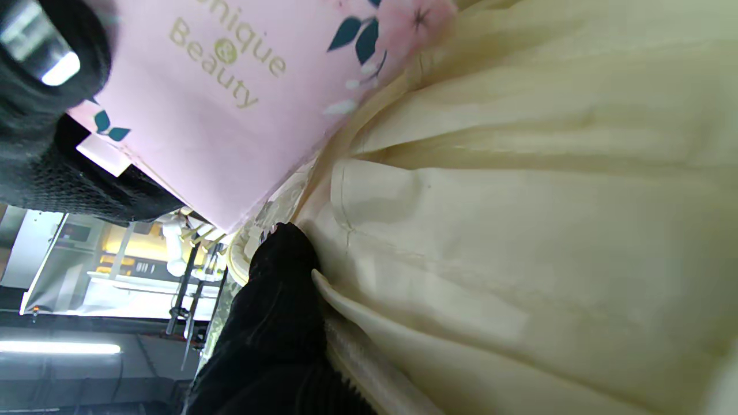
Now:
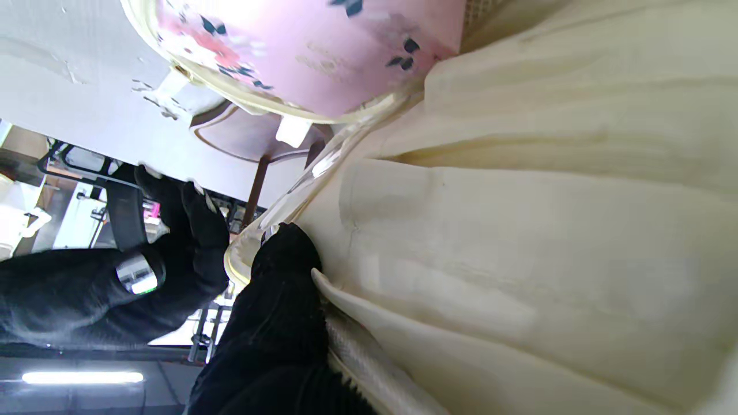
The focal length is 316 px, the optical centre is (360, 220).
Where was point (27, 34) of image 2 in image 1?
out of view
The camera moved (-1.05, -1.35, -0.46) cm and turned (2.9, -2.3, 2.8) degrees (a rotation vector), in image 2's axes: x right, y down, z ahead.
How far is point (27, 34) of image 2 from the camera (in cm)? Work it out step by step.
Match in image 1: out of view, so can't triangulate
Depth: about 29.7 cm
